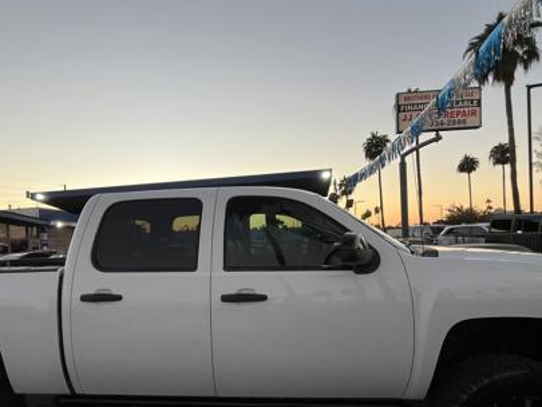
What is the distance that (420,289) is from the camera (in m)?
2.64

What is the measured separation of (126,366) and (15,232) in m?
33.7

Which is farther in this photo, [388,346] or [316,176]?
[316,176]

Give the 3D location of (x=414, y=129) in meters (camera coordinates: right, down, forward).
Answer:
(2.84, -1.44, 9.19)

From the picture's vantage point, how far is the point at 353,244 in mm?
2508

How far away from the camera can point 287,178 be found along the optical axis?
380 centimetres

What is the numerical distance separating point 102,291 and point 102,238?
386 millimetres

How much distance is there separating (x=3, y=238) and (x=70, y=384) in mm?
31506

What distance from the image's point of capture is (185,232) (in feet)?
9.40

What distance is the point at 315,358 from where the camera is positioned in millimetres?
2598

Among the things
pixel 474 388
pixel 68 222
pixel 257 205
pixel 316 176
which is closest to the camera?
pixel 474 388

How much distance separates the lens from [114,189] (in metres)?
3.45

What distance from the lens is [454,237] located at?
15.2 meters

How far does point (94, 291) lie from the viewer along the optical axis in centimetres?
268

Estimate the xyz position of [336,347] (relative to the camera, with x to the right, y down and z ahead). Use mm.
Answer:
(390, 866, 2590)

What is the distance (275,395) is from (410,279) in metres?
1.09

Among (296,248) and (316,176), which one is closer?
(296,248)

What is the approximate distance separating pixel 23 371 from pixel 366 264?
2291 millimetres

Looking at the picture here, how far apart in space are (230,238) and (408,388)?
1.43 metres

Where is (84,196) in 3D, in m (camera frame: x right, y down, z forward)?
(-1.68, -0.06, 3.89)

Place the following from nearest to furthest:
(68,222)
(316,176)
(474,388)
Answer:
(474,388)
(316,176)
(68,222)

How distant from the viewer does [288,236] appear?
2.88m

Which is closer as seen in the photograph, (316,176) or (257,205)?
(257,205)
